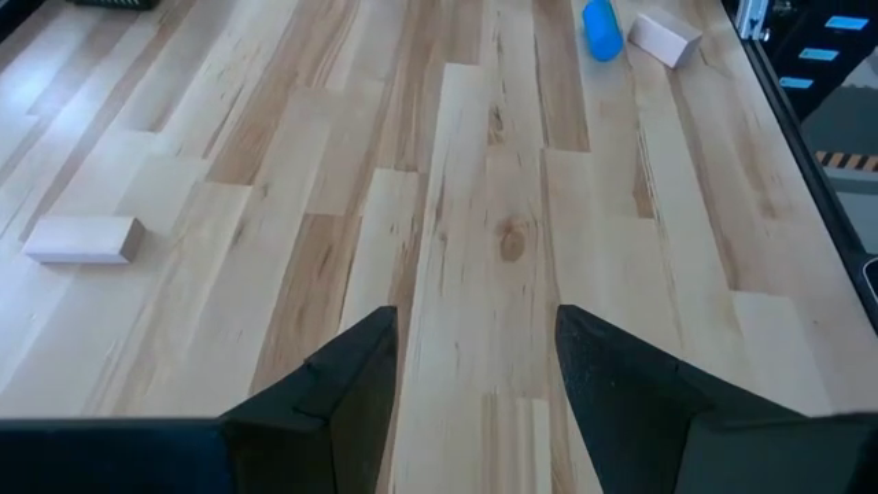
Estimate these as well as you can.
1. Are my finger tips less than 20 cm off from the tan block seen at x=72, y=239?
no
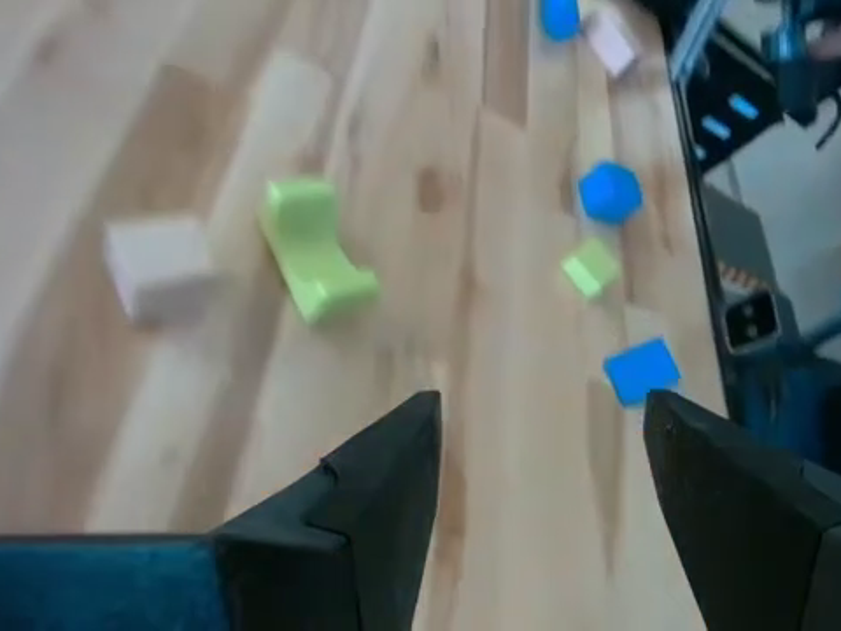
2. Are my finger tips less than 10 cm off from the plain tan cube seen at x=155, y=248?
no
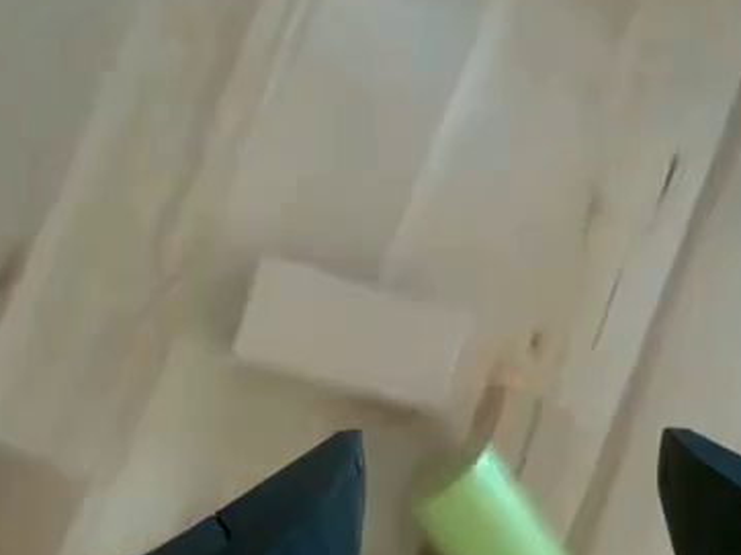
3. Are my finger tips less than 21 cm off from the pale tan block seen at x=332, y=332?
yes
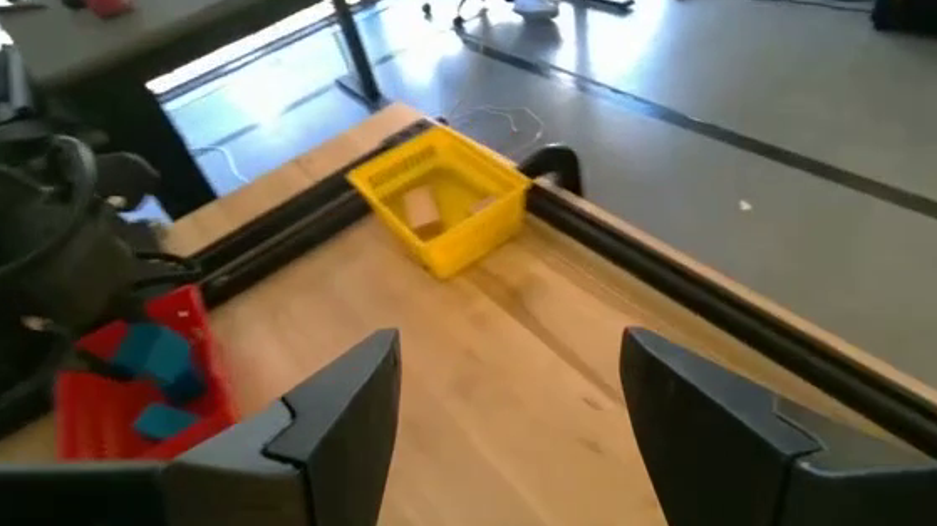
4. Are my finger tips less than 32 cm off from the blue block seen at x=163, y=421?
no
